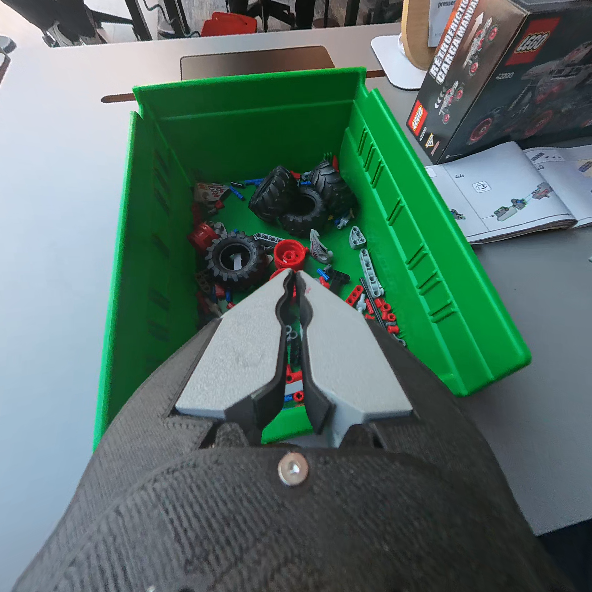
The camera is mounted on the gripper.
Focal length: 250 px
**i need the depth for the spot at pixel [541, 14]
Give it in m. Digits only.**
0.203

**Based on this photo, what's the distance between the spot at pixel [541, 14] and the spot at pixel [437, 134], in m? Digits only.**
0.115

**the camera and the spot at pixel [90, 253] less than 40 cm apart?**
Yep.

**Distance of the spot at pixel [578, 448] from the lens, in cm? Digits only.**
20.0

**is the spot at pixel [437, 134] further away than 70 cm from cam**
Nope.

